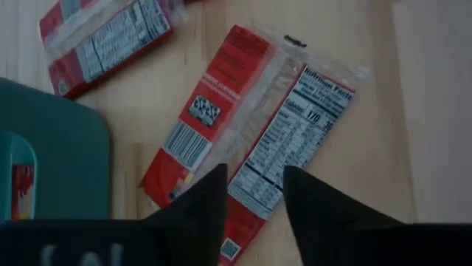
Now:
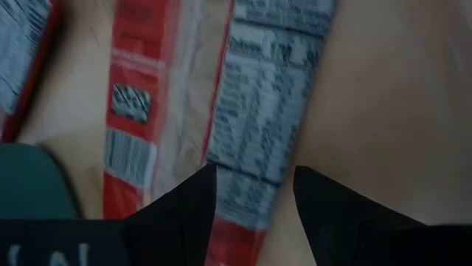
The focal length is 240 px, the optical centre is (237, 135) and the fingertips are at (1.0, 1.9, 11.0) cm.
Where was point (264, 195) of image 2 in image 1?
[274, 196]
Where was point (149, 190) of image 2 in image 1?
[193, 172]
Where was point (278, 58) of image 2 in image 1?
[310, 119]
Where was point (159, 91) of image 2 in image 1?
[228, 112]
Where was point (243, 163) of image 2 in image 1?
[268, 172]
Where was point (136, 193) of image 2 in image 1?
[182, 172]
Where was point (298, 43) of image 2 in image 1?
[324, 116]
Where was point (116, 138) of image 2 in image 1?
[182, 130]
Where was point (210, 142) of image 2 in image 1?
[252, 153]
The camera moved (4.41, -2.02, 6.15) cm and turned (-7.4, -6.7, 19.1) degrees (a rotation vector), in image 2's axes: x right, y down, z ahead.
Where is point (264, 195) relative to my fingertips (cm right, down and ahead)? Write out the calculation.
Same point in image 1: (274, 196)
Lens distortion: small
Corrected for the turn = (274, 196) rotated by (7.4, 6.7, -19.1) degrees = (315, 146)
Parallax in x = 315 - 264 = 51 px
Pixels from centre = 315 - 237 = 78 px
Depth = (focal length · move right - pixels from centre · move ahead) / parallax = (240 · 4.41 - 78 · 6.15) / 51 = (1058.4 - 479.7) / 51 = 578.7 / 51 = 11.3 cm
Right of the camera = (x - centre x) · depth / focal length = (264 - 237) · 11.3 / 240 = 1.3 cm
Down from the camera = (y - centre y) · depth / focal length = (195 - 135) · 11.3 / 240 = 2.8 cm
From the fingertips = (right, down, depth) - fingertips = (1.3, 2.8, 11.3) - (1.0, 1.9, 11.0) = (0.3, 0.9, 0.3) cm
Would closing now pinch that exact spot? maybe
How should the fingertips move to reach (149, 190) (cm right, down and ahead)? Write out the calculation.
Same point in image 1: (193, 172)
Lens distortion: small
Corrected for the turn = (193, 172) rotated by (7.4, 6.7, -19.1) degrees = (231, 148)
Parallax in x = 231 - 149 = 82 px
Pixels from centre = 231 - 237 = -6 px
Depth = (focal length · move right - pixels from centre · move ahead) / parallax = (240 · 4.41 - (-6) · 6.15) / 82 = (1058.4 - (-36.9)) / 82 = 1095.3 / 82 = 13.4 cm
Right of the camera = (x - centre x) · depth / focal length = (149 - 237) · 13.4 / 240 = -4.9 cm
Down from the camera = (y - centre y) · depth / focal length = (190 - 135) · 13.4 / 240 = 3.1 cm
From the fingertips = (right, down, depth) - fingertips = (-4.9, 3.1, 13.4) - (1.0, 1.9, 11.0) = (-5.9, 1.2, 2.4) cm
Would closing now pinch that exact spot? no
